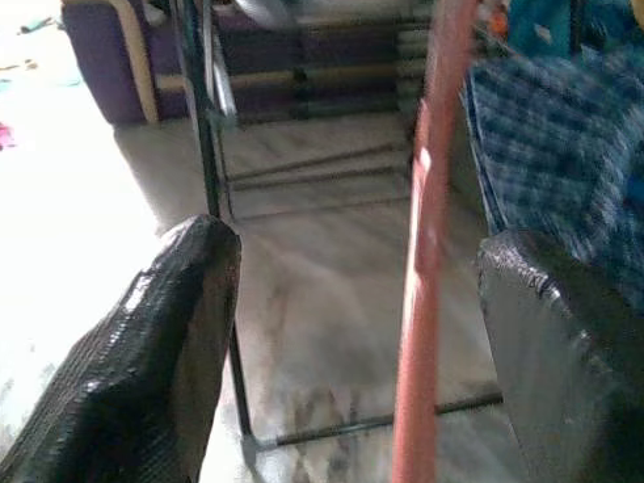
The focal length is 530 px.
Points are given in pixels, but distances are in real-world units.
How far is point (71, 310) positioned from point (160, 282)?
1116 mm

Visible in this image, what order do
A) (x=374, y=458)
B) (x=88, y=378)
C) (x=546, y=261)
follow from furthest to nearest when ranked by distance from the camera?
(x=374, y=458) → (x=546, y=261) → (x=88, y=378)

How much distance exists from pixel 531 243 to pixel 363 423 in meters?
0.841

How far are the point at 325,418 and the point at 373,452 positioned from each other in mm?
94

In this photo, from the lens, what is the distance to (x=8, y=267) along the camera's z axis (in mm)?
1168

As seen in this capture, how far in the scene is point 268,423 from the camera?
2.887ft

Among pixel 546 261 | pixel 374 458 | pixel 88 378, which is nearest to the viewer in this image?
pixel 88 378

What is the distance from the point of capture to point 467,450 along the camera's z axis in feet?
2.779

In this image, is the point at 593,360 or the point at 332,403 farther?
the point at 332,403

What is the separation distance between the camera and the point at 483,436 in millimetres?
867

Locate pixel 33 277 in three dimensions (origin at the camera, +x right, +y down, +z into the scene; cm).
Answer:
(-62.8, 7.9, 114.3)

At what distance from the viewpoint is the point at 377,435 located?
0.867 metres

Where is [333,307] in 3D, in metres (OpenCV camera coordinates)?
(0.023, 0.133, 1.075)

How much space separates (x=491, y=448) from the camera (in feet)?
2.794

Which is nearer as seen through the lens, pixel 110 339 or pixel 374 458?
pixel 110 339

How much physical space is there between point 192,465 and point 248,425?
0.760m

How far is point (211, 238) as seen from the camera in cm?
8.9

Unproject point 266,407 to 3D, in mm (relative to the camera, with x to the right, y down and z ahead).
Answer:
(-93, 279, 900)

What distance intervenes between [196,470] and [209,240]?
0.035 m

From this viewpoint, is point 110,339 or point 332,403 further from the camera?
point 332,403

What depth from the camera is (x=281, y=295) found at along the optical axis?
1.098 metres

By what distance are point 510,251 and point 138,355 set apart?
0.200 feet

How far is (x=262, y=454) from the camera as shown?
0.839m
